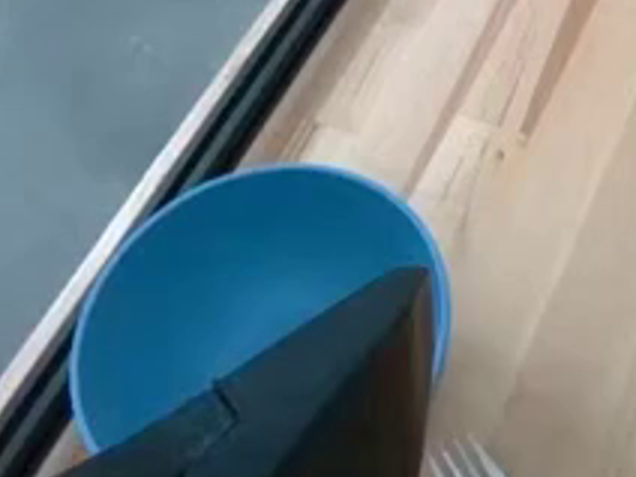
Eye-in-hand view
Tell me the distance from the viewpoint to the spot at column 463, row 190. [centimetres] 49.1 centimetres
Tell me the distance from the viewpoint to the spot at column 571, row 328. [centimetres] 43.8 centimetres
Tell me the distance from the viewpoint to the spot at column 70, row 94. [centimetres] 178.9 centimetres
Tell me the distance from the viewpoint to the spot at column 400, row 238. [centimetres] 42.9 centimetres
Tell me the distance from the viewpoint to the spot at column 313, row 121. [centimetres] 53.6 centimetres
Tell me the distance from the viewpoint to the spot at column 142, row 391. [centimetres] 42.7 centimetres
